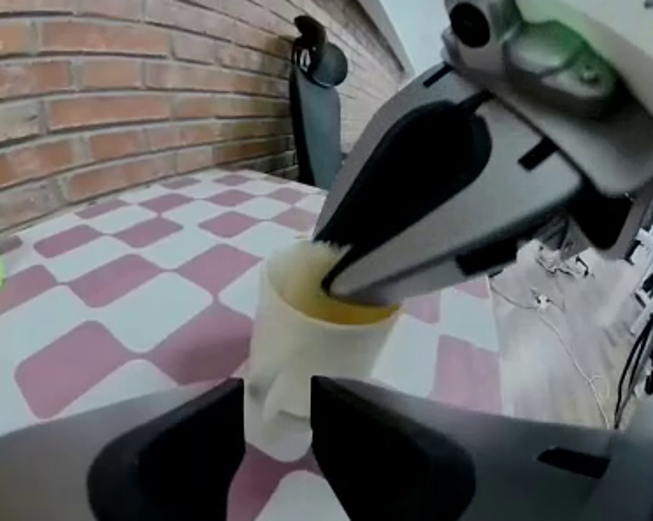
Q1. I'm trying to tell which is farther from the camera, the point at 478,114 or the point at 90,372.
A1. The point at 90,372.

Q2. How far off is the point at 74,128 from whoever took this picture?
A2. Approximately 27.0 cm.

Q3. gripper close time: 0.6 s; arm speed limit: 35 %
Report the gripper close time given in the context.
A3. 0.6 s

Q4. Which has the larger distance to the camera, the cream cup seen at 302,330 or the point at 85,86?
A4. The point at 85,86.

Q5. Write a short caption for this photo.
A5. Robot grippers at a checkered table

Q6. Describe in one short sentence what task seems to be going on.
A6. Two robot grippers seem to be handling a mug, with one reaching its fingers into the mug's opening.

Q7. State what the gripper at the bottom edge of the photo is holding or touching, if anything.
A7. Its two black-tipped fingers are on either side of a cream mug's handle, but it isn't clear whether they are touching it.

